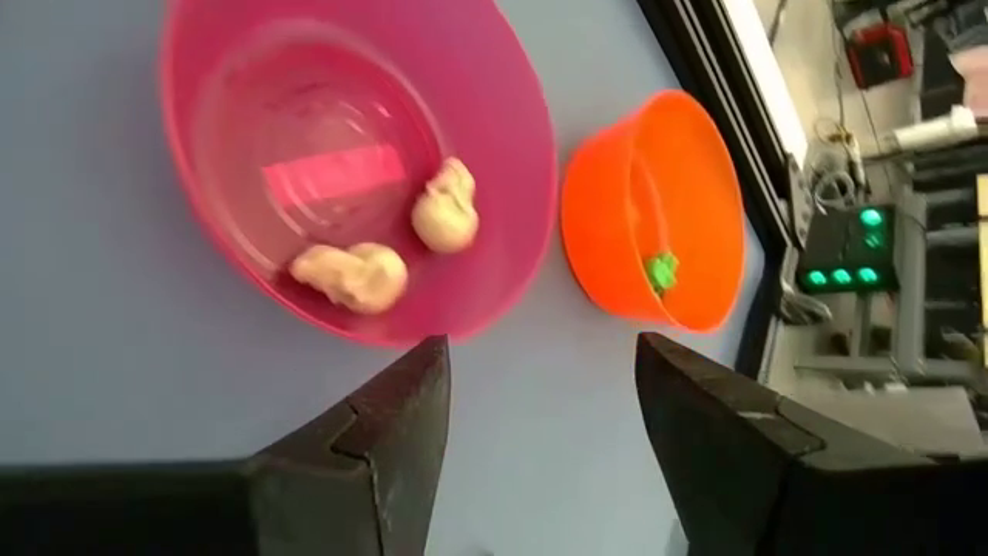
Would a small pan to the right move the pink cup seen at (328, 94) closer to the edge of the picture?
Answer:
Yes
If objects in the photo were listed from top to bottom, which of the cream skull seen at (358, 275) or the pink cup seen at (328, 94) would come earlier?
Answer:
The pink cup
